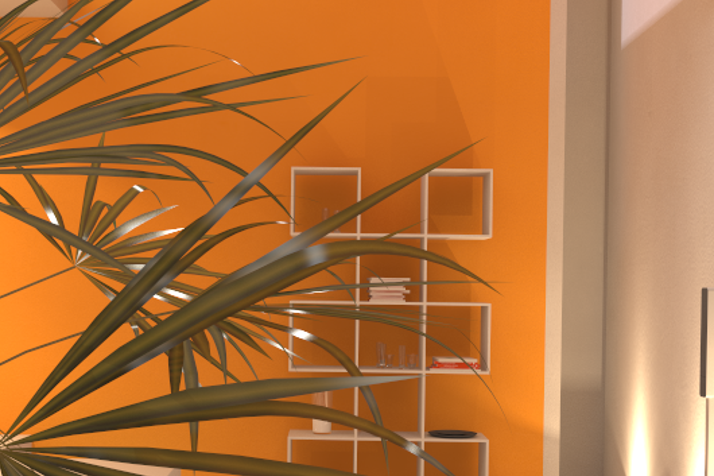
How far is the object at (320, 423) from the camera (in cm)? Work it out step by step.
Opposite edges: (321, 391), (321, 433)
Real size ~ 25.3 cm
Size in pixels = 433 - 391 = 42 px
Focal length ~ 1190 px
Depth = focal length * real size / size in pixels = 1190 * 25.3 / 42 = 716.8 cm
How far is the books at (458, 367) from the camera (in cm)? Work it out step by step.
Opposite edges: (431, 367), (479, 366)
Real size ~ 28.9 cm
Size in pixels = sqrt((479 - 431)**2 + (367 - 366)**2) = 48 px
Depth = focal length * real size / size in pixels = 1190 * 28.9 / 48 = 716.5 cm
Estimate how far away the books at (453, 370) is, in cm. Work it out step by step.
Opposite edges: (427, 370), (472, 370)
Real size ~ 26.4 cm
Size in pixels = 472 - 427 = 45 px
Depth = focal length * real size / size in pixels = 1190 * 26.4 / 45 = 698.1 cm
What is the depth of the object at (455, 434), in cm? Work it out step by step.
Opposite edges: (427, 433), (477, 434)
Real size ~ 29.6 cm
Size in pixels = sqrt((477 - 427)**2 + (434 - 433)**2) = 50 px
Depth = focal length * real size / size in pixels = 1190 * 29.6 / 50 = 704.5 cm
